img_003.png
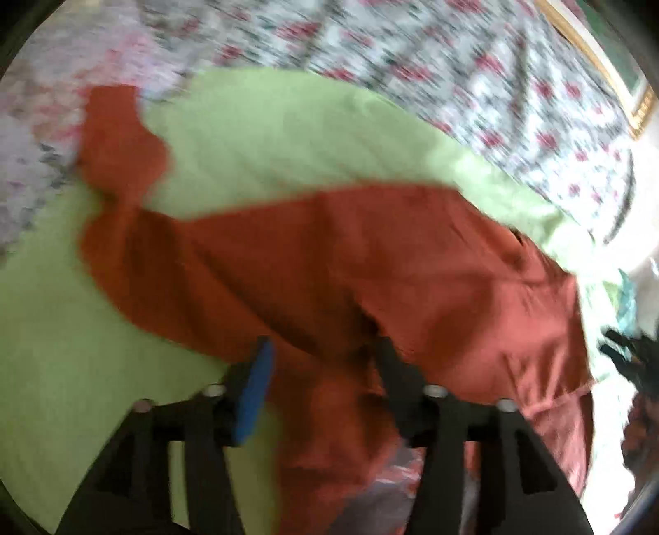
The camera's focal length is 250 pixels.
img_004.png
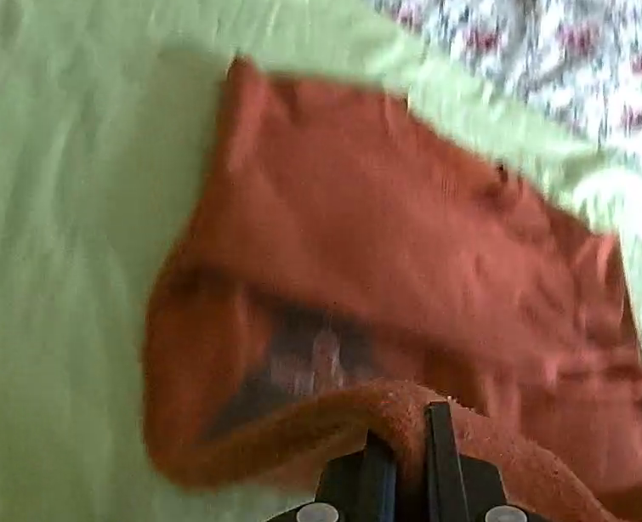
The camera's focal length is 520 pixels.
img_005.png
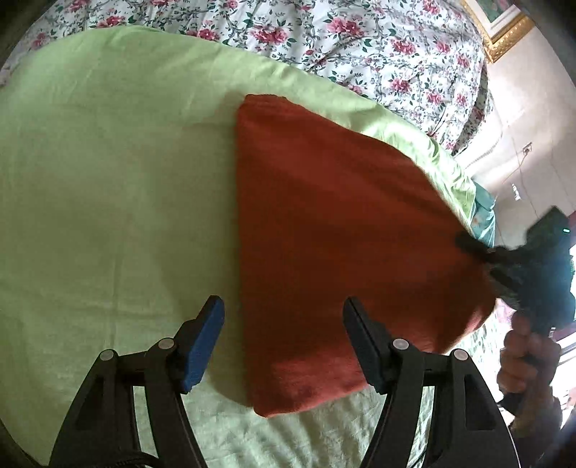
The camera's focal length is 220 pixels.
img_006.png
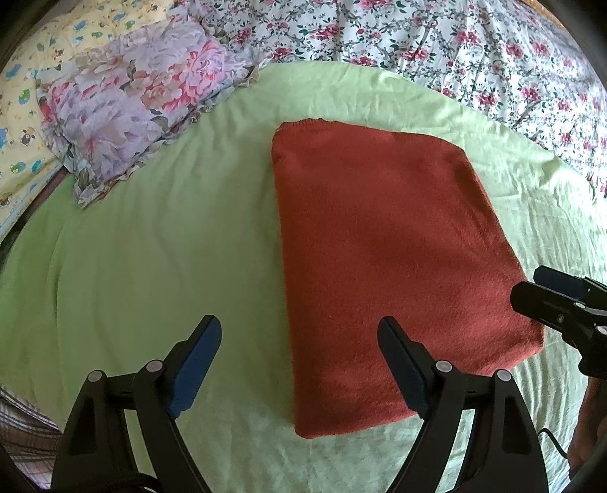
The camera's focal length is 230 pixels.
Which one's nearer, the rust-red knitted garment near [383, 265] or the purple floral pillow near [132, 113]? rust-red knitted garment
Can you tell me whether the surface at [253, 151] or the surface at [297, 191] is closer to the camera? surface at [297, 191]
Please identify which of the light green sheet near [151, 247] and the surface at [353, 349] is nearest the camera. surface at [353, 349]
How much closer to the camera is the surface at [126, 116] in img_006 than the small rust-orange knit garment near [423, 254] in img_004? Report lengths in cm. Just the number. 17.9
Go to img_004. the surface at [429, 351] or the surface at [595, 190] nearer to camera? surface at [429, 351]
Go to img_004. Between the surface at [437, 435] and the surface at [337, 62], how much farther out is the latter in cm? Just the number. 38.1
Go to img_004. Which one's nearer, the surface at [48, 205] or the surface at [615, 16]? surface at [48, 205]
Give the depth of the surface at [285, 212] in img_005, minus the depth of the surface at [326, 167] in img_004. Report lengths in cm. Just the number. -18.9
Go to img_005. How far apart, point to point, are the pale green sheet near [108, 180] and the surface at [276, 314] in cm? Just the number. 17.7
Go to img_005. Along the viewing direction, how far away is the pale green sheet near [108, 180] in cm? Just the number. 13.9
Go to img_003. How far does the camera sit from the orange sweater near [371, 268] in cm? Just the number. 18.3
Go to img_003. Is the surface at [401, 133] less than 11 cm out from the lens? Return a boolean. False
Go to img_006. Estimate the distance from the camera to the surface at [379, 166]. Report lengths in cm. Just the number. 20.7
